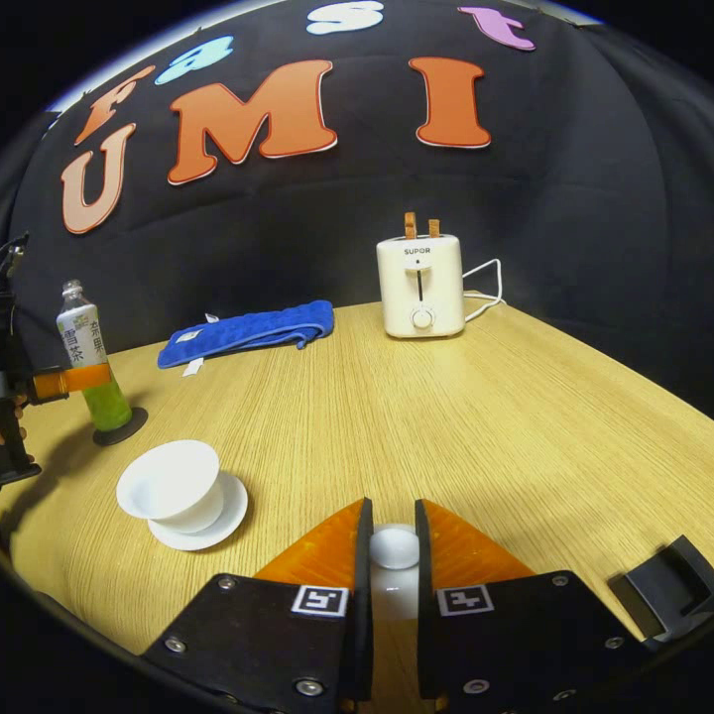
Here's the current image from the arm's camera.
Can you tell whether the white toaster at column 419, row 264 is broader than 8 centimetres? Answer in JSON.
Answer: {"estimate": true}
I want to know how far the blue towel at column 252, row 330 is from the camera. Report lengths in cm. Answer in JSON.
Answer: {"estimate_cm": 55.2}
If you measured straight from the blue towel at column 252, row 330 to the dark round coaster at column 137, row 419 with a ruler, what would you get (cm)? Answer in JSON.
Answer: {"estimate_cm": 28.7}
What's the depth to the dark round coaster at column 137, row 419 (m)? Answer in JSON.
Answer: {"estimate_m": 0.335}
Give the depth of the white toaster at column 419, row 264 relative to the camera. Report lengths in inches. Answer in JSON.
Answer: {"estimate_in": 17.5}
